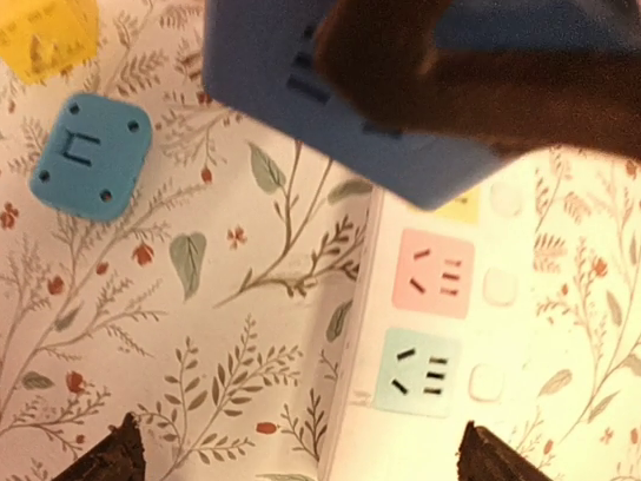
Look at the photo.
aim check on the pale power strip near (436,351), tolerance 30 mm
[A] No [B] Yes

[A] No

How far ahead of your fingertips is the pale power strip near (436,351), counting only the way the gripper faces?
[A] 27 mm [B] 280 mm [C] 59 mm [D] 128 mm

[C] 59 mm

